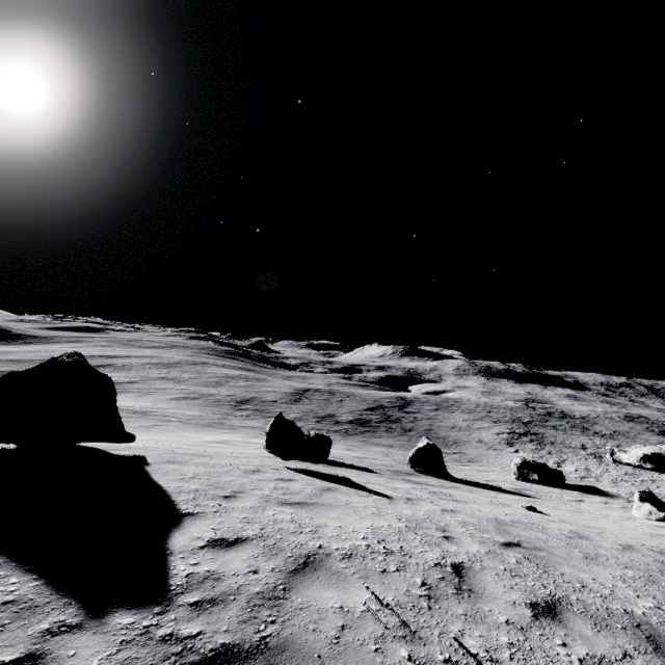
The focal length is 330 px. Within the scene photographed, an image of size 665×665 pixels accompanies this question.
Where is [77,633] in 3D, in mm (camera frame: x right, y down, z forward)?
(-2066, 2437, 2693)

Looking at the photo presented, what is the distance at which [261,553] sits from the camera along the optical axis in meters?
4.33

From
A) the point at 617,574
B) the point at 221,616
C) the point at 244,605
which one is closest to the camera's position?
the point at 221,616

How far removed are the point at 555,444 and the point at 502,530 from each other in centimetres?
4461

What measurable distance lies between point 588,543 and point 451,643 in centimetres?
643

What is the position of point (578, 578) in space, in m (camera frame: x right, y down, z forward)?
(3.88, 3.88, 5.25)

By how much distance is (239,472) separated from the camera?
852 centimetres

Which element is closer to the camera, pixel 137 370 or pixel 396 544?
pixel 396 544

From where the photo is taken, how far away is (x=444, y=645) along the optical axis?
3207 mm

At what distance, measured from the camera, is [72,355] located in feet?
29.3

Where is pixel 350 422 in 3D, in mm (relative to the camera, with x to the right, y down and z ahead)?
(2305, 11395, 42156)

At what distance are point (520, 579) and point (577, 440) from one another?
5321 cm

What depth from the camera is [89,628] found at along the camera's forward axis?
9.06ft

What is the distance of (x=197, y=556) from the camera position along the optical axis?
159 inches

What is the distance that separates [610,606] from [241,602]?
487 centimetres

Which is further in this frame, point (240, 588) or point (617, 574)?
point (617, 574)

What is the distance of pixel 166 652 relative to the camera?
2.64 m

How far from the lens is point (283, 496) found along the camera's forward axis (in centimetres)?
703

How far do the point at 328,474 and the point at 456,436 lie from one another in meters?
35.3

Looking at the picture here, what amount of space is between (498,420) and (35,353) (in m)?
102

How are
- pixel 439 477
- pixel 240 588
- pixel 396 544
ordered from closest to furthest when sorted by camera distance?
pixel 240 588
pixel 396 544
pixel 439 477

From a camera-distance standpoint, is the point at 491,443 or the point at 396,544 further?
the point at 491,443

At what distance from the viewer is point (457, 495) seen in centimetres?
1227
